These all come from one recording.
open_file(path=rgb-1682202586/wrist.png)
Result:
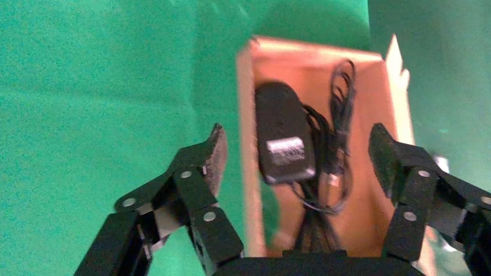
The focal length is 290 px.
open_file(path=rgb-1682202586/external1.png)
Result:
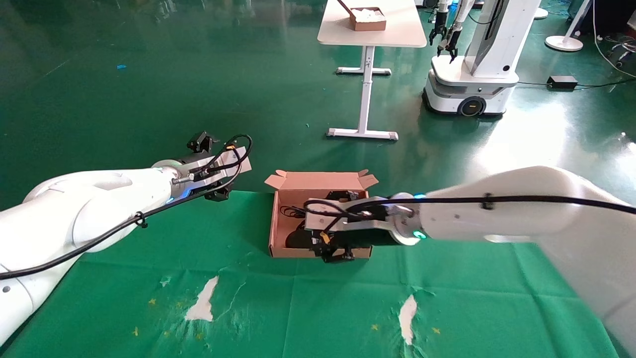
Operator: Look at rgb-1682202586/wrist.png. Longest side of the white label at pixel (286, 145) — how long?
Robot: Looks like 3.7 cm.
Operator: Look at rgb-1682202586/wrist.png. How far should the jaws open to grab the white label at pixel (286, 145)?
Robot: That'd be about 2.7 cm.
